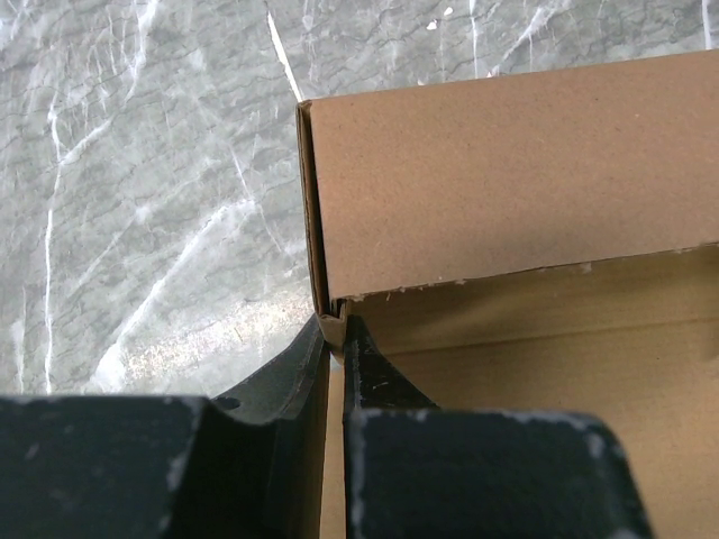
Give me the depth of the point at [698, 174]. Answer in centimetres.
Estimated at 9.2 centimetres.
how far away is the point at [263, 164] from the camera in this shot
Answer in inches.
Its depth is about 7.6 inches.
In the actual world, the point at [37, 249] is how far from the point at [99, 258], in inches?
Looks like 1.1 inches.
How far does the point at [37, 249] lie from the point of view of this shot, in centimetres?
Maybe 19.0 centimetres.
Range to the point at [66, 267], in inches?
Somewhere near 7.4 inches.
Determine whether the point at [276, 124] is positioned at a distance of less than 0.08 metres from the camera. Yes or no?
No.
